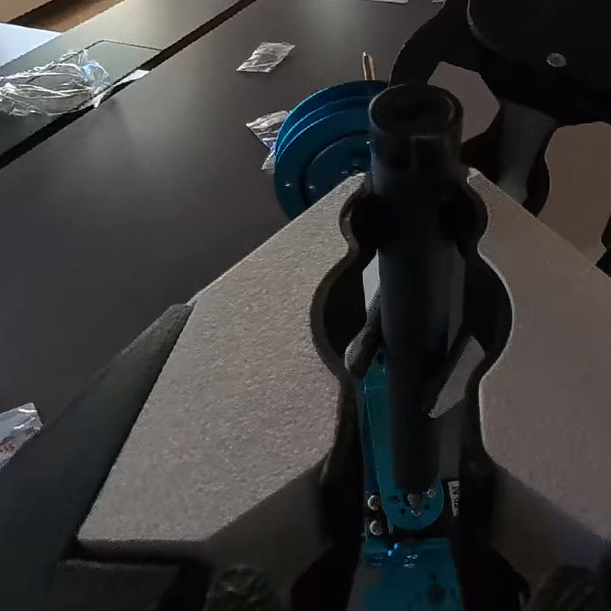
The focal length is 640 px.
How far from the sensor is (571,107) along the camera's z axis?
7.43 inches

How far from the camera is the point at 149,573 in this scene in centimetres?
6.9

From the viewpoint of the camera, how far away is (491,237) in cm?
10.5

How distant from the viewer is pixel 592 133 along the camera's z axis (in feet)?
0.57

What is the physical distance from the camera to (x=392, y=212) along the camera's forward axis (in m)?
0.12

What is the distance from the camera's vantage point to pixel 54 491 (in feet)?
0.26

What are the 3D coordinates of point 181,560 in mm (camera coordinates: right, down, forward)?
(-11, 24, 70)

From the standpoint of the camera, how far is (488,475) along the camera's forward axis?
0.07m

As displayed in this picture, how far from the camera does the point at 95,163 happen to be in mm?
592

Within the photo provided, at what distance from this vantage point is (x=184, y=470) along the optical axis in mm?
78
